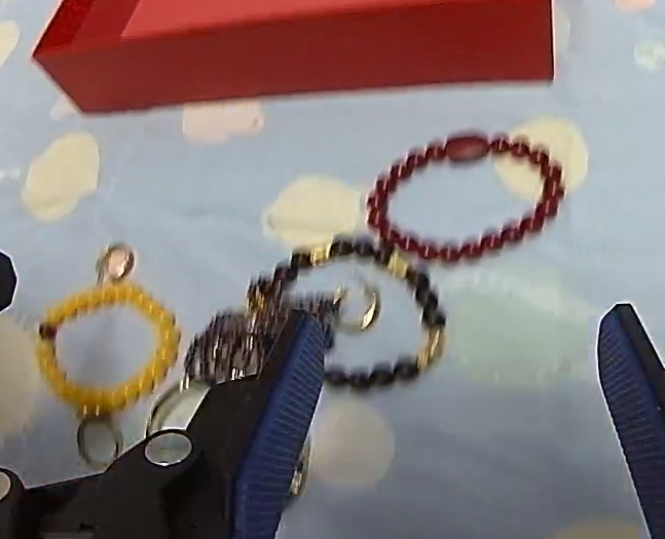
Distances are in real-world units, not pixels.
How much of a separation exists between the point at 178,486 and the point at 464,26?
0.188 meters

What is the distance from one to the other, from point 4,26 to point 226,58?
0.260 meters

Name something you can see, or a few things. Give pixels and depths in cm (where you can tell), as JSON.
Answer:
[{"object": "dark red bead bracelet", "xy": [468, 151]}, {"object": "black bead bracelet", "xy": [432, 312]}, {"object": "red tray", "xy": [303, 79], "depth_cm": 25.8}, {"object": "yellow bead bracelet", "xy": [108, 297]}]

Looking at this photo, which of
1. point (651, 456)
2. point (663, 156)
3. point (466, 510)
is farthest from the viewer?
point (663, 156)

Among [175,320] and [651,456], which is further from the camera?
[175,320]

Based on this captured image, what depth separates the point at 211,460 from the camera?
87 mm

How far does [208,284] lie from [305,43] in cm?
10.1

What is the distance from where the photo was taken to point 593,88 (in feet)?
0.741

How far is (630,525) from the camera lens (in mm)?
163

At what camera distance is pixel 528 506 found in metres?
0.176

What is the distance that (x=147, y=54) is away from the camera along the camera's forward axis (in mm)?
259

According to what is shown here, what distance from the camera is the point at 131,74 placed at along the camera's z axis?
274 millimetres

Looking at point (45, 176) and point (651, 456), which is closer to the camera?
point (651, 456)

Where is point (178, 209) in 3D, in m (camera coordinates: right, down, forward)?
(-0.066, -0.024, 0.267)

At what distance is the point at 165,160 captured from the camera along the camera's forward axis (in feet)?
0.924

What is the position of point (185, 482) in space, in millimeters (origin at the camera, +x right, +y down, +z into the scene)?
(-20, 29, 81)

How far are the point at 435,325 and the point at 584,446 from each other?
0.062 metres

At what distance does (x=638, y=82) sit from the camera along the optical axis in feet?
0.724
